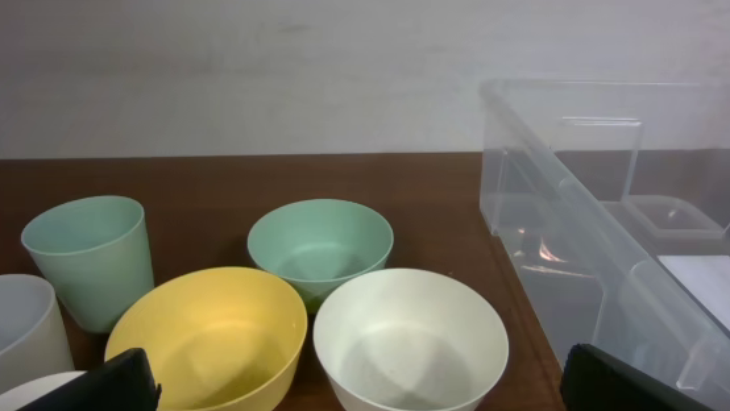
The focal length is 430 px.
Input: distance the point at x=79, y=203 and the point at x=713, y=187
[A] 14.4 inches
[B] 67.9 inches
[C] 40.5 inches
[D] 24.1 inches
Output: D
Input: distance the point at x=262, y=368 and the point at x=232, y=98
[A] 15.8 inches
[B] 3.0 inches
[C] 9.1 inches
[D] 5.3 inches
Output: A
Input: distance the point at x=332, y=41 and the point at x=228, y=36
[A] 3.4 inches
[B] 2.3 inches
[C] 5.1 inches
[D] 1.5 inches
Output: C
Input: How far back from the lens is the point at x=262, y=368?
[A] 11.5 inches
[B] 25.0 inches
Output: A
